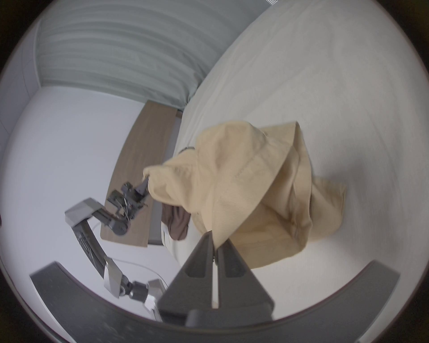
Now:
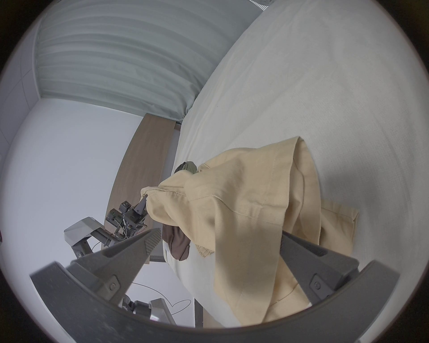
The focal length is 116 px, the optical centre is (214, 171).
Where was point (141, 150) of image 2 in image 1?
[142, 137]
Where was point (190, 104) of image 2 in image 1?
[192, 92]
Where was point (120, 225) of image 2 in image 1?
[121, 205]
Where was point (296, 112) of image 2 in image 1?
[294, 101]
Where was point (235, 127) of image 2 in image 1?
[237, 114]
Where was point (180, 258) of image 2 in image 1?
[179, 238]
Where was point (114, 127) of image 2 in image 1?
[116, 113]
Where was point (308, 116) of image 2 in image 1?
[304, 104]
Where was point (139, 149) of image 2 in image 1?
[140, 136]
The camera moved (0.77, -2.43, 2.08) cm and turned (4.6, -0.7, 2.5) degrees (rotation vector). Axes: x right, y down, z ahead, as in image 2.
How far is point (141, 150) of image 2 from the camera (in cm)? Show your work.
In image 1: (142, 137)
Lens distortion: too large to triangulate
Depth by eye: about 100.6 cm
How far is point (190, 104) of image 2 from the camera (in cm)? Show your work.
In image 1: (192, 92)
Lens distortion: too large to triangulate
Depth by eye: about 115.3 cm
